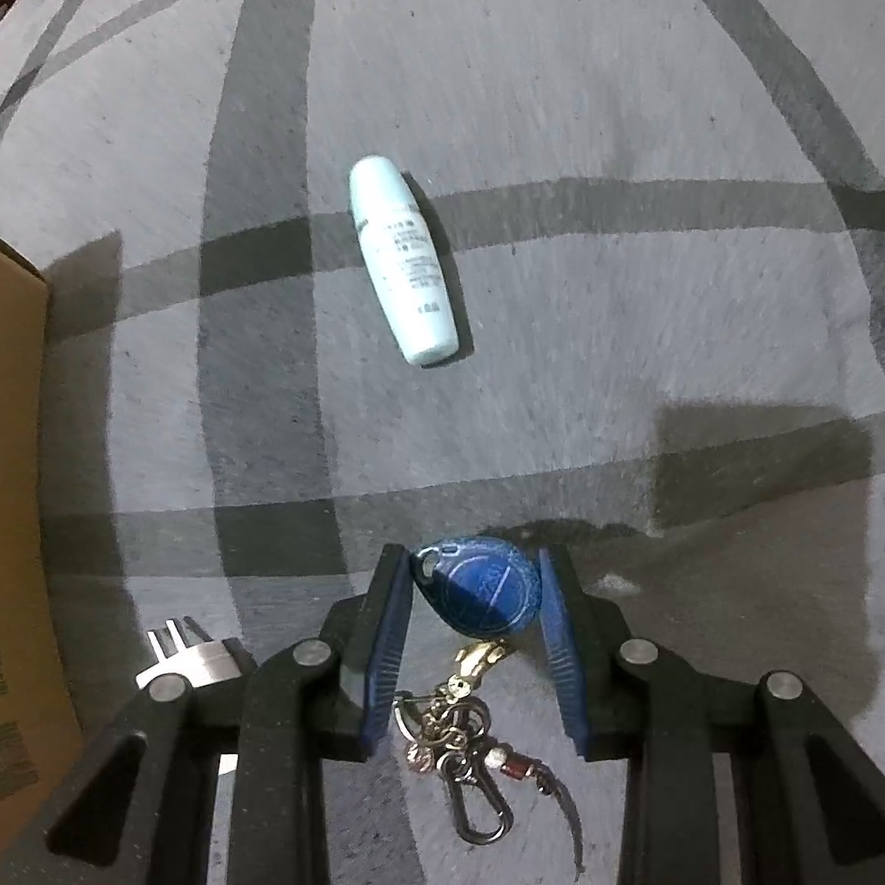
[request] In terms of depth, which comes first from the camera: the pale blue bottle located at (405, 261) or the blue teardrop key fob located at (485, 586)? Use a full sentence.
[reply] Of the pale blue bottle located at (405, 261) and the blue teardrop key fob located at (485, 586), the lower depth value goes to the blue teardrop key fob.
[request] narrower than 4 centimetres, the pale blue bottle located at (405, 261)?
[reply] Yes.
